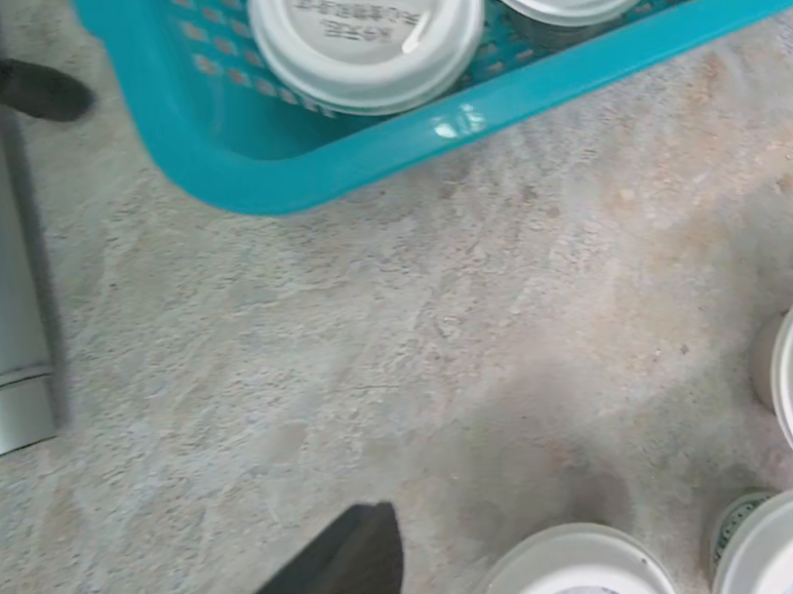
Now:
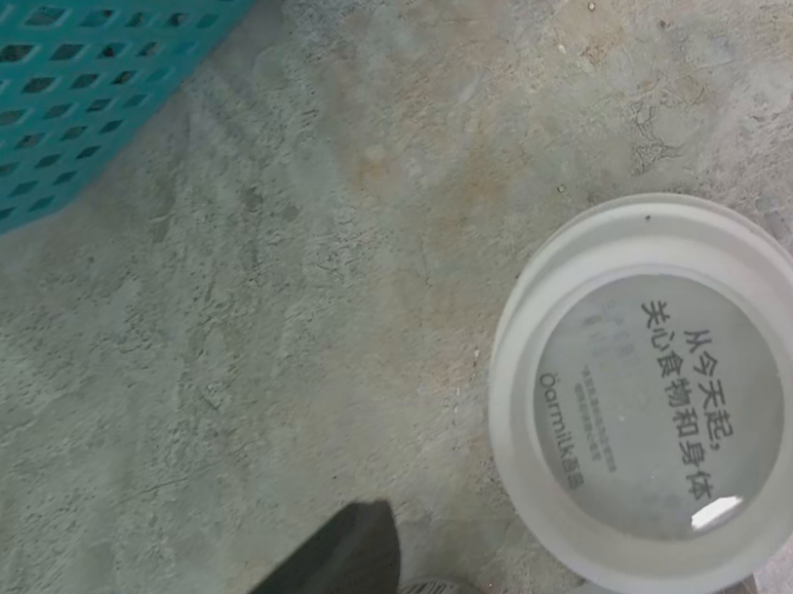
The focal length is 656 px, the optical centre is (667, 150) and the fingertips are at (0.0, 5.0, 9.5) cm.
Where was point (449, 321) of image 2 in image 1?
[645, 324]
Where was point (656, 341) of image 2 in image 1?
out of view
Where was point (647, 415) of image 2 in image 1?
out of view
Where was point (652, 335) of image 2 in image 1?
out of view
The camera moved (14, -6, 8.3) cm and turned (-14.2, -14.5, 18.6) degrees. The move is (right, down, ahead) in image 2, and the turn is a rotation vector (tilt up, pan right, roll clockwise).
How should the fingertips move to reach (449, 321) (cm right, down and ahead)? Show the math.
Same point in image 1: (645, 324)
Lens distortion: small
Corrected for the turn = (645, 324) rotated by (14.2, 14.5, -18.6) degrees = (840, 133)
Disparity in x = 840 − 449 = 391 px
Pixels from centre = 840 − 667 = 173 px
Depth = (focal length × move right − pixels from centre × move ahead) ÷ disparity = (656 × 14 − 173 × 8.3) ÷ 391 = (9184 − 1435.9) ÷ 391 = 7748.1 ÷ 391 = 19.8 cm
Right of the camera ≈ -6.6 cm
Down from the camera ≈ 4.8 cm
Offset = (right, down, depth) − fingertips = (-6.6, 4.8, 19.8) − (0.0, 5.0, 9.5) = (-6.6, -0.2, 10.3) cm
Between the fingers? no
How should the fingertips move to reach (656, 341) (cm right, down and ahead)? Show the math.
Same point in image 1: out of view, so can't triangulate
Depth by eye ≈ 12.4 cm
Right of the camera ≈ -0.2 cm
Down from the camera ≈ 3.4 cm
Offset = (right, down, depth) − fingertips = (-0.2, 3.4, 12.4) − (0.0, 5.0, 9.5) = (-0.2, -1.6, 2.9) cm
Between the fingers? no
